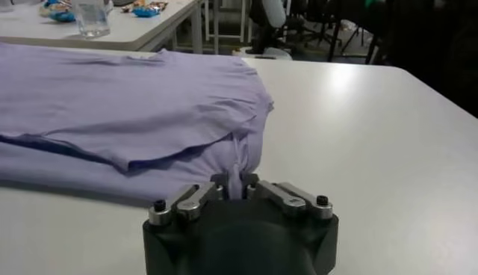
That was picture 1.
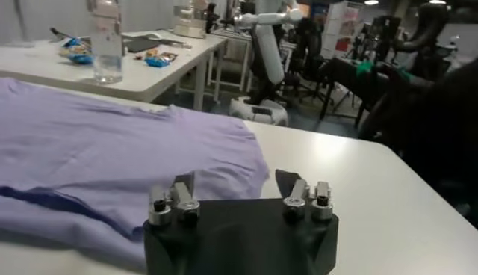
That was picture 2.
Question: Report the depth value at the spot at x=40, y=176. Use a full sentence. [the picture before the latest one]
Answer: The camera sees the spot at x=40, y=176 at a depth of 25.5 centimeters.

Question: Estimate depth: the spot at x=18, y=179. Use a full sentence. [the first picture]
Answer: The camera's distance to the spot at x=18, y=179 comes out to 25.4 centimeters.

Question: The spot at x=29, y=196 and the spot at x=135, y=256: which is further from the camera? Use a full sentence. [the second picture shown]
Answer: When the spot at x=29, y=196 and the spot at x=135, y=256 are compared by camera distance, the farther is the spot at x=29, y=196.

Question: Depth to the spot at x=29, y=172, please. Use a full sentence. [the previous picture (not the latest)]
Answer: The distance from the camera to the spot at x=29, y=172 is 25.3 centimeters.

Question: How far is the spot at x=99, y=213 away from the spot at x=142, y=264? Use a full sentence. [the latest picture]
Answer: The spot at x=99, y=213 and the spot at x=142, y=264 are 8.1 centimeters apart.

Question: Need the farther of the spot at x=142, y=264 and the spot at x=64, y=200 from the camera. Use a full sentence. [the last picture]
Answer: For the spot at x=142, y=264 versus the spot at x=64, y=200, the deeper object is the spot at x=64, y=200.

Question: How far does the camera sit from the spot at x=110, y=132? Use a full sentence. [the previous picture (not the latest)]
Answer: The distance from the camera to the spot at x=110, y=132 is 29.5 centimeters.

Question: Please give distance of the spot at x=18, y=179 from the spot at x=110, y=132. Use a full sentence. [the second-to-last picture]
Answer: Measured point to point, the spot at x=18, y=179 and the spot at x=110, y=132 are 9.9 centimeters apart.

